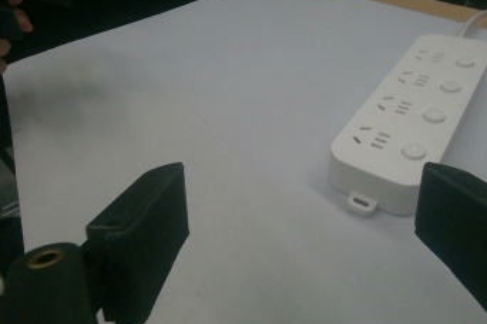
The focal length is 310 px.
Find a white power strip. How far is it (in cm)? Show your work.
Pixel: (396, 135)
Endpoints: (367, 99), (449, 142)
Apparent size = sqrt((449 - 367)^2 + (142 - 99)^2) = 93 px
Real size ≈ 6.7 cm
Depth = focal length * real size / apparent size = 310 * 6.7 / 93 = 22.3 cm
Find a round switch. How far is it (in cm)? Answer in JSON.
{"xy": [413, 149], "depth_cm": 19.7}
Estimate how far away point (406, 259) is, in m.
0.182
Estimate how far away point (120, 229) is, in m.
0.063
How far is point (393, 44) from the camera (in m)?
0.363
